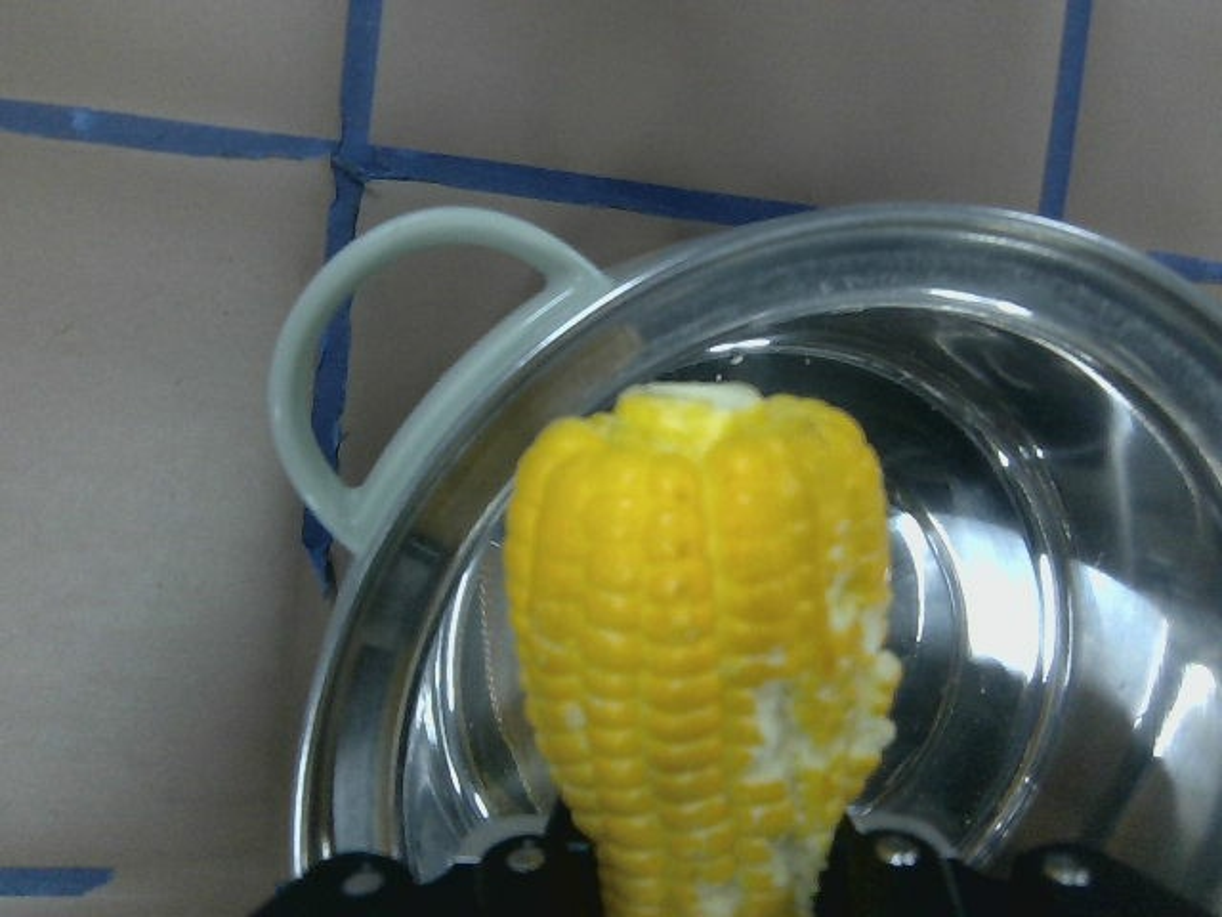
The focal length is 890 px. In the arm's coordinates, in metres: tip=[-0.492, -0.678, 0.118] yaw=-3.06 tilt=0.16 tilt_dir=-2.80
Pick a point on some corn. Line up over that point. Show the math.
Corn: at (697, 530)
Spot straight below the gripper: (684, 779)
Gap right in the image ~ -0.007 m
Gap up in the image ~ 0.052 m
Image right, in the arm's axes = (cos(yaw), sin(yaw)) = (cos(-3.06), sin(-3.06)) = (-0.997, -0.082)
Image up, in the arm's axes = (-sin(yaw), cos(yaw)) = (0.082, -0.997)
Move = gap right * image right + gap up * image up = -0.007 * (-0.997, -0.082) + 0.052 * (0.082, -0.997) = (0.011, -0.051) m
Goal = tip + move = (-0.492, -0.678) + (0.011, -0.051) = (-0.481, -0.729) m
Distance to move = sqrt(0.011**2 + (-0.051)**2) = 0.052 m
Lined up to begin with (within 0.02 m)? 0.052 >= 0.02, so no
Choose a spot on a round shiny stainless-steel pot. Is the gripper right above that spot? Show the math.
Round shiny stainless-steel pot: at (1028, 373)
Spot straight below the gripper: (684, 779)
Gap right in the image ~ 0.094 m
Gap up in the image ~ 0.074 m
Image right, in the arm's axes = (cos(yaw), sin(yaw)) = (cos(-3.06), sin(-3.06)) = (-0.997, -0.082)
Image up, in the arm's axes = (-sin(yaw), cos(yaw)) = (0.082, -0.997)
Move = gap right * image right + gap up * image up = 0.094 * (-0.997, -0.082) + 0.074 * (0.082, -0.997) = (-0.088, -0.081) m
Goal = tip + move = (-0.492, -0.678) + (-0.088, -0.081) = (-0.580, -0.759) m
Distance to move = sqrt((-0.088)**2 + (-0.081)**2) = 0.120 m
Lined up (within 0.02 m)? 0.120 >= 0.02, so no
